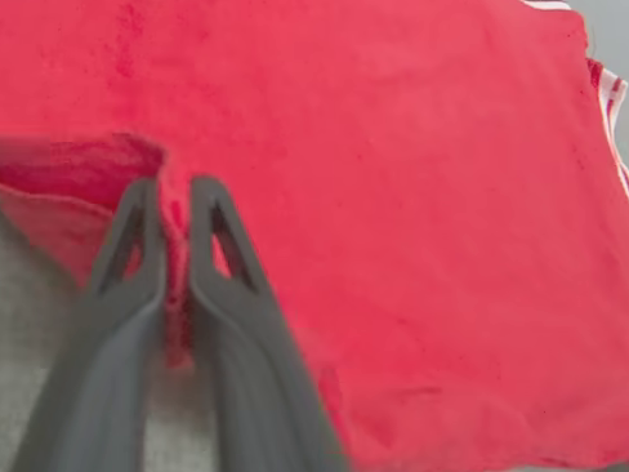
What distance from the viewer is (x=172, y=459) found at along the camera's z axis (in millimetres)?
157

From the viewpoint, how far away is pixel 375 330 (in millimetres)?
216

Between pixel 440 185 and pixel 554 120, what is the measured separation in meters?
0.13

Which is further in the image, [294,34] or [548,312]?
[548,312]

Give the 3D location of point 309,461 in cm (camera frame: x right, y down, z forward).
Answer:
(-0.1, 2.2, 6.6)

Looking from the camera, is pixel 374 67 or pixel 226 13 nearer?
pixel 226 13

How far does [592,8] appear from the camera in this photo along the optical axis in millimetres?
856

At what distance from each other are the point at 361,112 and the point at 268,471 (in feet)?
0.65

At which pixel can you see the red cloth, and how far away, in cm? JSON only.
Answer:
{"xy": [272, 96], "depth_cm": 21.4}

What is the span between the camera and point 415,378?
0.735ft

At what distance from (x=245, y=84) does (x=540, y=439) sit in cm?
16.8

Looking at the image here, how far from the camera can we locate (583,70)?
423 millimetres

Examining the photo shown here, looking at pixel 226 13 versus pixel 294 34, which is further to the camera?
pixel 294 34

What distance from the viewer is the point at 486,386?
0.25 m

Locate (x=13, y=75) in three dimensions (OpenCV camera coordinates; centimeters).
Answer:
(-7.5, -4.0, 14.5)

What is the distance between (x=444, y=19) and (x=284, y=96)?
135 millimetres

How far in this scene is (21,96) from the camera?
146 millimetres

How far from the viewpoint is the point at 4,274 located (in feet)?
0.45
